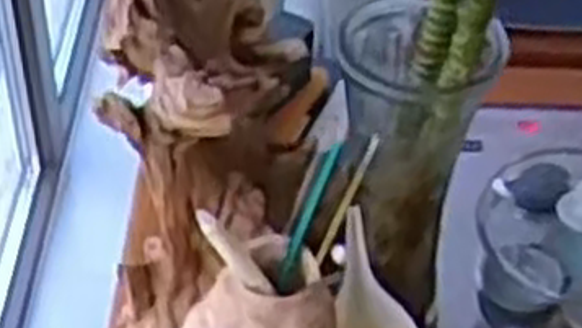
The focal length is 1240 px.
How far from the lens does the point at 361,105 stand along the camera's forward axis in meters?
0.865

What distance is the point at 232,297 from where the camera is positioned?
81.9cm

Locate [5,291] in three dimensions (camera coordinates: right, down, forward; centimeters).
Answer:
(-39.9, 17.7, 170.6)

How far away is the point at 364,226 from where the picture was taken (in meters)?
0.937

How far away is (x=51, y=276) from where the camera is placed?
1.770m

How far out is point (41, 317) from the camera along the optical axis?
5.582ft

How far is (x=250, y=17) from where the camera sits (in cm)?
102.0

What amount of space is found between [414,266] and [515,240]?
0.112 meters

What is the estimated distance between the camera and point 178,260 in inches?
36.87

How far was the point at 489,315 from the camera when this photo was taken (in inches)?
40.25

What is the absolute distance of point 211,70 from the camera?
3.085 ft

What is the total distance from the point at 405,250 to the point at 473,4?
8.27 inches

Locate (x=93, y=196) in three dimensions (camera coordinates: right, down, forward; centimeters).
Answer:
(-30.8, 5.0, 192.7)

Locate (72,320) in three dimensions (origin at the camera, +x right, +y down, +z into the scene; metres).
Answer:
(-0.308, 0.220, 1.725)

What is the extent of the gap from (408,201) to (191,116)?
8.57 inches

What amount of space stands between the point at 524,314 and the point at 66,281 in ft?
3.096

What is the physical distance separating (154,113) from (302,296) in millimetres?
152
